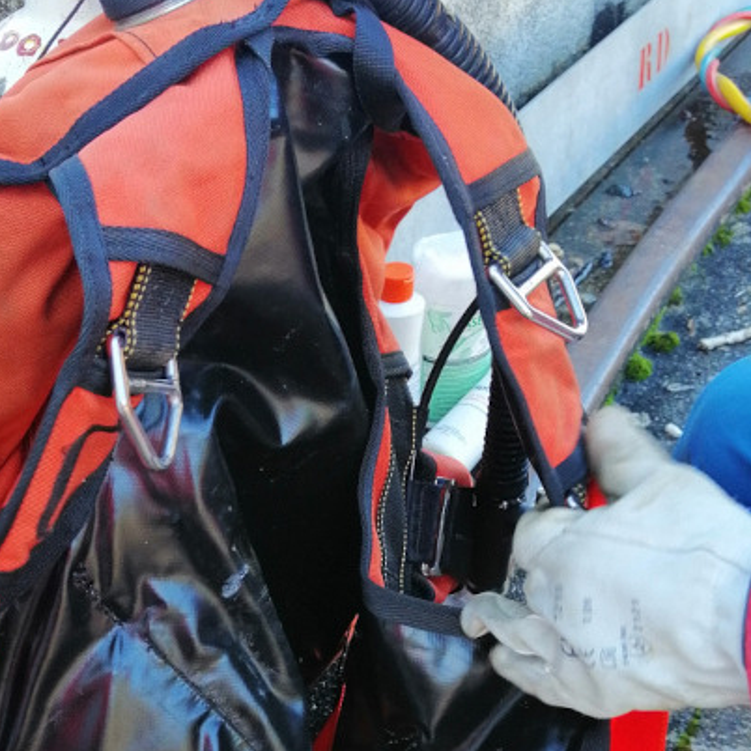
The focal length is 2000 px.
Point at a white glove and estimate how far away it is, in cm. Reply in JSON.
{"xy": [628, 587], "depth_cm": 84.1}
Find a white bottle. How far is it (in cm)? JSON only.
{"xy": [42, 12], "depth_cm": 89.0}
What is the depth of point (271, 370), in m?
0.825
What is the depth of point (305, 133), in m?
0.800
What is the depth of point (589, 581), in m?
0.851
